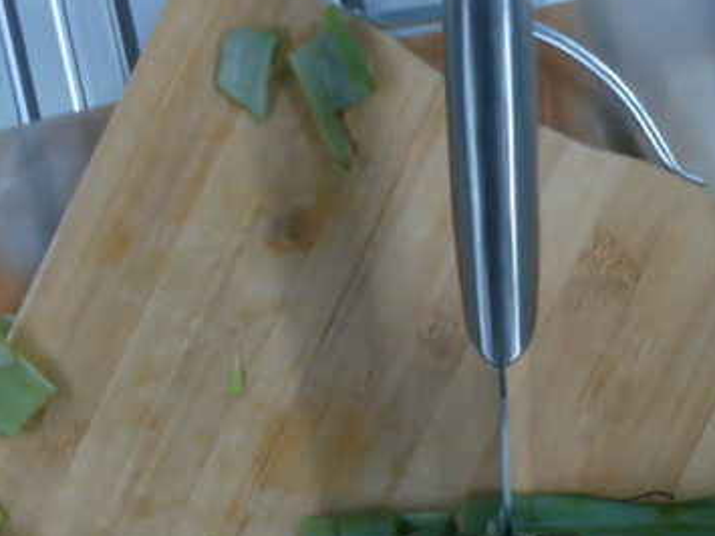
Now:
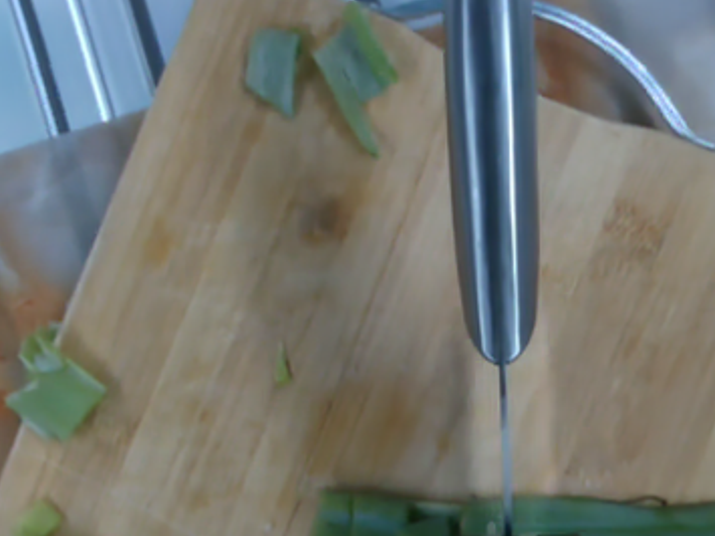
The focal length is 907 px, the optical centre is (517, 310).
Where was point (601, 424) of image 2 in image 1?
[564, 461]
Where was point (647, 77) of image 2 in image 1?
[636, 104]
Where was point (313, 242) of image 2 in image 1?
[278, 252]
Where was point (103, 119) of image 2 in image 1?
[75, 109]
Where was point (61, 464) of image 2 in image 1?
[6, 462]
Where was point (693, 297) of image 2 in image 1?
[669, 336]
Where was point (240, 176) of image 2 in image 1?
[208, 178]
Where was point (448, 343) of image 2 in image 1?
[411, 366]
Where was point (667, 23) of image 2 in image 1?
[663, 47]
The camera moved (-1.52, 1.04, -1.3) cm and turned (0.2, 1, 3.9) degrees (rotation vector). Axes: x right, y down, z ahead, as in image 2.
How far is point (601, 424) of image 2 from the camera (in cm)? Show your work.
Match in image 1: (564, 461)
Lens distortion: small
Without the rotation = (564, 461) rotated by (-0.2, -1, -3.9) degrees = (558, 461)
Parallax in x = 558 - 601 = -43 px
Pixels from centre = 558 - 517 = 41 px
Depth = (focal length · move right - pixels from centre · move ahead) / parallax = (907 · (-1.52) - 41 · (-1.3)) / (-43) = (-1378.64 - (-53.3)) / (-43) = -1325.34 / (-43) = 30.8 cm
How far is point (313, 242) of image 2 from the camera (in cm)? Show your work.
Match in image 1: (278, 252)
Lens distortion: small
Without the rotation = (278, 252) rotated by (-0.2, -1, -3.9) degrees = (258, 272)
Parallax in x = 258 - 313 = -55 px
Pixels from centre = 258 - 517 = -259 px
Depth = (focal length · move right - pixels from centre · move ahead) / parallax = (907 · (-1.52) - (-259) · (-1.3)) / (-55) = (-1378.64 - 336.7) / (-55) = -1715.34 / (-55) = 31.2 cm
